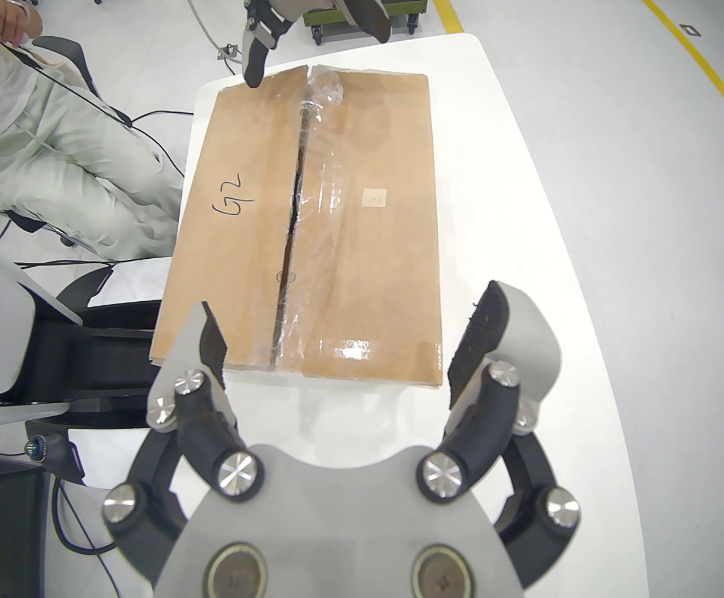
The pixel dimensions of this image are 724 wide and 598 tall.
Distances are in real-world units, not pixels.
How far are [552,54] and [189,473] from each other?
2.12 meters

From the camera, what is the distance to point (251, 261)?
8.99 inches

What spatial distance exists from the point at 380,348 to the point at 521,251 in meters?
0.29

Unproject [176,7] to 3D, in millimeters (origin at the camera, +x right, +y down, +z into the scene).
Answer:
(-1193, -1939, 1650)

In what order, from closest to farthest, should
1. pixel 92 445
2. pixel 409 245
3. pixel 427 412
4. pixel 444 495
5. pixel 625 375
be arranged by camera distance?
1. pixel 444 495
2. pixel 409 245
3. pixel 427 412
4. pixel 92 445
5. pixel 625 375

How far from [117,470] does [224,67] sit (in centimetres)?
180.5

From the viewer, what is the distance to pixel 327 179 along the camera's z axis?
0.795ft

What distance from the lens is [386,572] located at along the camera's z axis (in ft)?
0.14

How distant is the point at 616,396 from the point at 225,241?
121.2 cm

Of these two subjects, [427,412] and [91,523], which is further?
[91,523]

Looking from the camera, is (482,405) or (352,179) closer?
(482,405)

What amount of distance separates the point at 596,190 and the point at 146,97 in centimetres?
223.9

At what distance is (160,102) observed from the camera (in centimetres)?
134.8

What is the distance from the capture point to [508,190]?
1.275 feet

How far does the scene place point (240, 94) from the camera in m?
0.30

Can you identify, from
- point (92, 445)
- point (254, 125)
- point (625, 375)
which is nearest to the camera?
point (254, 125)

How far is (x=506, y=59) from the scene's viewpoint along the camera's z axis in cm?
124.5

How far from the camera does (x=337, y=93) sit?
0.892ft

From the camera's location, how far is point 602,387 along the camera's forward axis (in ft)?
1.00

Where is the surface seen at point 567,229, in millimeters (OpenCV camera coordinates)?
(837, -233, 985)

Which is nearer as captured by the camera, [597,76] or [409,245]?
[409,245]

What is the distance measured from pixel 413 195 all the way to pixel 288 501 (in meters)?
0.23

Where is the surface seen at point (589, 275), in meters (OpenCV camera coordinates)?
(0.880, -0.051, 0.929)
